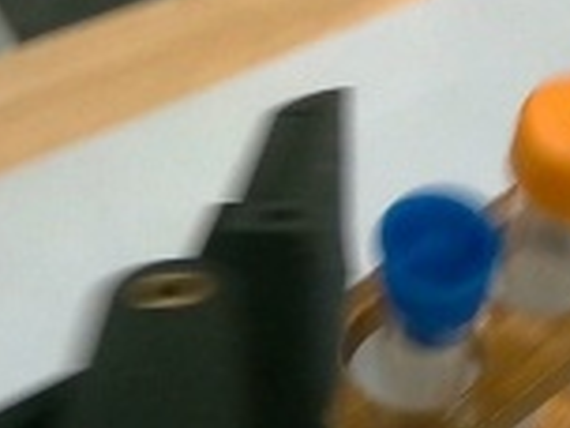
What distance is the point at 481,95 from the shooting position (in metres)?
0.309

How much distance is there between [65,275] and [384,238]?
0.176m

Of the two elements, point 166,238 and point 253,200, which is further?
point 166,238

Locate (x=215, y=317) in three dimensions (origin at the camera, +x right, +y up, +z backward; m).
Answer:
(-0.005, -0.008, -0.068)

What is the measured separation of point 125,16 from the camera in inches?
15.40

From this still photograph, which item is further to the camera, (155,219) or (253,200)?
(155,219)

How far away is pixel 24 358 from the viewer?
24.4 cm

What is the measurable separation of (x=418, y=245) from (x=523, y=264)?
0.109ft

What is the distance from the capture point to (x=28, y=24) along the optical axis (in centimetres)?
145.1

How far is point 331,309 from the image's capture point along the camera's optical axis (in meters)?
0.081

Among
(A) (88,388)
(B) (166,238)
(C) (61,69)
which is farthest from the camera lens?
(C) (61,69)

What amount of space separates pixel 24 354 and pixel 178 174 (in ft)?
0.255

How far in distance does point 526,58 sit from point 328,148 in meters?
0.258

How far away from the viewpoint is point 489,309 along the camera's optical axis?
0.140 m

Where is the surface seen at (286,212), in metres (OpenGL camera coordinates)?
(0.000, 0.000, -0.078)

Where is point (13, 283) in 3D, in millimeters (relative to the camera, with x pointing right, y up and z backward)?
(-81, -20, -262)

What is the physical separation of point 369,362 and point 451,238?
0.035 meters

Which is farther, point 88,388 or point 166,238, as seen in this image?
point 166,238

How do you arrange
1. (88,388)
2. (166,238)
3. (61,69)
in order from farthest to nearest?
(61,69) → (166,238) → (88,388)

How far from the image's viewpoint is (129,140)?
0.992 feet

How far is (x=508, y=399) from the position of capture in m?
0.130

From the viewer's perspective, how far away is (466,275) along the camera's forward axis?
3.97 inches

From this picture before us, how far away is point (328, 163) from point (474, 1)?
0.950ft
